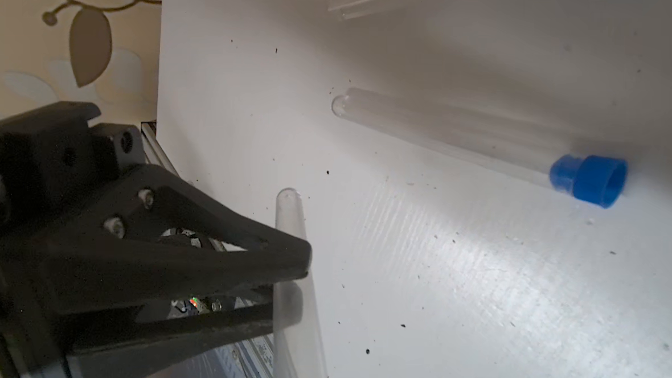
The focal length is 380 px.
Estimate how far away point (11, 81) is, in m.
0.544
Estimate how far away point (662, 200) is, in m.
0.128
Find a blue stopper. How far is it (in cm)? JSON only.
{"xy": [590, 178], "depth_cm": 13.5}
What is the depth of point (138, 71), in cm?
62.4
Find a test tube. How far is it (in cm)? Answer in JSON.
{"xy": [544, 154], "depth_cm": 15.4}
